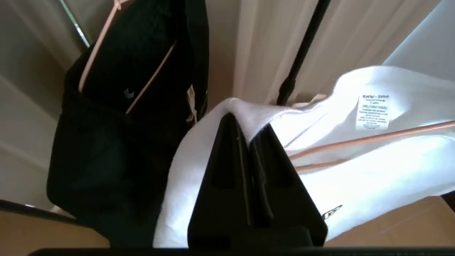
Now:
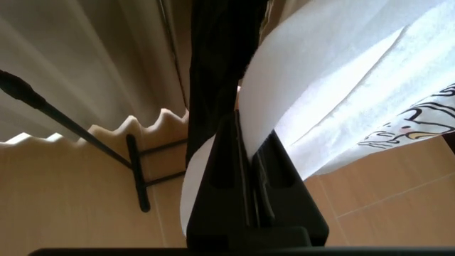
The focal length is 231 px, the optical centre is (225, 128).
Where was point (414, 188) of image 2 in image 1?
[396, 225]
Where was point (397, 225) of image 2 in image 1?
out of view
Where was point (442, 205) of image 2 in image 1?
[426, 241]
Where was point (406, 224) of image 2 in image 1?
out of view
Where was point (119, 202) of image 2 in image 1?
out of view
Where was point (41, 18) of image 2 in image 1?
out of view
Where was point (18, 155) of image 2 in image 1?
out of view
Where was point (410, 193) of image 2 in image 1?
[392, 230]
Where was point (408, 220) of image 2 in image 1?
out of view
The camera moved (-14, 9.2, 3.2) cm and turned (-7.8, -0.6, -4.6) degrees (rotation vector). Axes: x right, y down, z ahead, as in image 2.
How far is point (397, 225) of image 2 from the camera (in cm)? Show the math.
Match in image 1: out of view, so can't triangulate
Depth ~ 113.6 cm
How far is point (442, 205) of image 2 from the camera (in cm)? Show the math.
Match in image 1: (426, 241)
Lens distortion: small
Corrected for the turn = (426, 241) rotated by (7.8, 0.6, 4.6) degrees = (410, 220)
Disparity in x = 410 - 442 = -32 px
Pixels from centre = 410 - 225 = 185 px
Depth = (focal length * move right - pixels from centre * move ahead) / disparity = (231 * (-14) - 185 * 3.2) / (-32) = (-3234 - 592) / (-32) = -3826 / (-32) = 119.6 cm
